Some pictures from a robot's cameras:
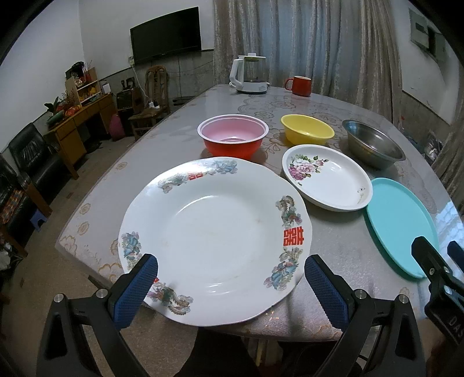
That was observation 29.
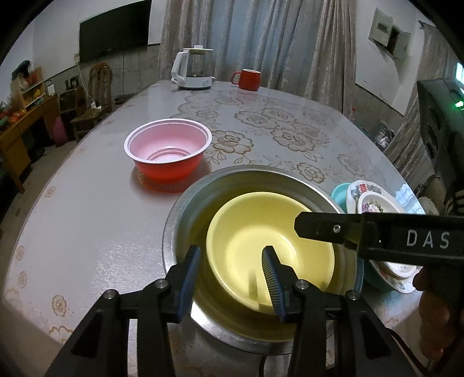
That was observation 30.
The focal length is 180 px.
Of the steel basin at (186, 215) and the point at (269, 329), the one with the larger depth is the steel basin at (186, 215).
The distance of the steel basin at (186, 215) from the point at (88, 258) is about 12.9 cm.
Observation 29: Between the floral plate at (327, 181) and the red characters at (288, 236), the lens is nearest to the red characters.
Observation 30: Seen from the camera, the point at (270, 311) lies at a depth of 10.5 cm.
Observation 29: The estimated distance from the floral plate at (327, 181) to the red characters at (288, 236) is 15.0 cm.
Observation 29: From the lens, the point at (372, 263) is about 15.9 cm away.
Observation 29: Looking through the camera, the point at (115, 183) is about 27.4 cm away.
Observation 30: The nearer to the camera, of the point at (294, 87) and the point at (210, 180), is the point at (210, 180).
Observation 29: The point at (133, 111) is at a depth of 193.6 cm.
